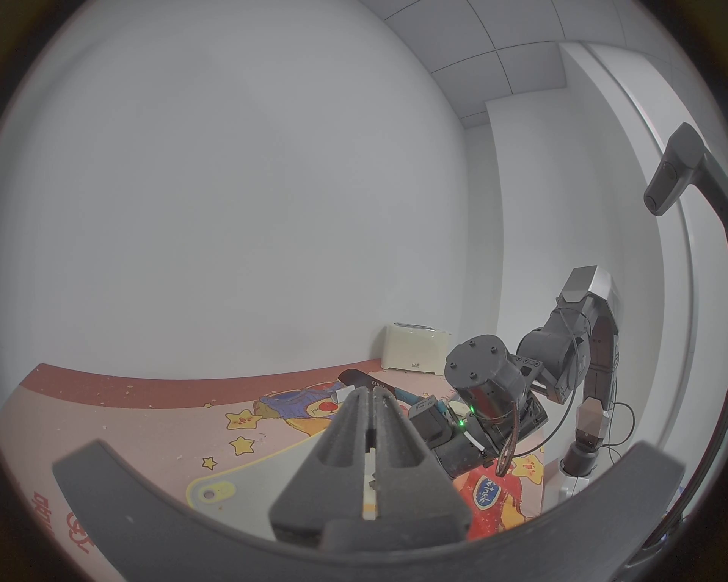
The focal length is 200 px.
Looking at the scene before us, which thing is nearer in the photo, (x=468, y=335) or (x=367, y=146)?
(x=367, y=146)

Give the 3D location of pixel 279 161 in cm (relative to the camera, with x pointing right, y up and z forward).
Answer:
(-23.1, 34.7, 44.2)

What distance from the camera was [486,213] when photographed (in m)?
1.414

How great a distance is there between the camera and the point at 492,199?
138.5 centimetres

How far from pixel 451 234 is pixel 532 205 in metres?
0.631

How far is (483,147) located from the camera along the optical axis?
145.9cm

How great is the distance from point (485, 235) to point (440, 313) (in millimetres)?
799

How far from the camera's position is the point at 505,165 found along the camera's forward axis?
3.779 feet

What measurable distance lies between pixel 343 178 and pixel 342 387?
0.630 m

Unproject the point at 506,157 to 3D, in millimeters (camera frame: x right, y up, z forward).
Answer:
(1080, 1031, 1142)

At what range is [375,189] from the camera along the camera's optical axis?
2.323 feet

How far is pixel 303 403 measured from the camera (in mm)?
372

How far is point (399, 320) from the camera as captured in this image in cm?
86.4

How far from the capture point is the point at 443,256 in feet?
3.768

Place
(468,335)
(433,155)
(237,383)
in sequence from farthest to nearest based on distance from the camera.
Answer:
(468,335) > (433,155) > (237,383)

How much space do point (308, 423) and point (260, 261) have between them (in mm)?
371

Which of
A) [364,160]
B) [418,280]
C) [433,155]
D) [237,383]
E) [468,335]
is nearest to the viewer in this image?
[237,383]

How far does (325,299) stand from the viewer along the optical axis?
585 mm

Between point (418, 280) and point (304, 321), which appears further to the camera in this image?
point (418, 280)

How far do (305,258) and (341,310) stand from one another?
205mm

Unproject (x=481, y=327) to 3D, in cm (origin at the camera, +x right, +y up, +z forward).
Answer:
(86.7, -27.3, 135.4)

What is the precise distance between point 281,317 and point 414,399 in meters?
0.373

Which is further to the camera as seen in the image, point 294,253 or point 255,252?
point 294,253
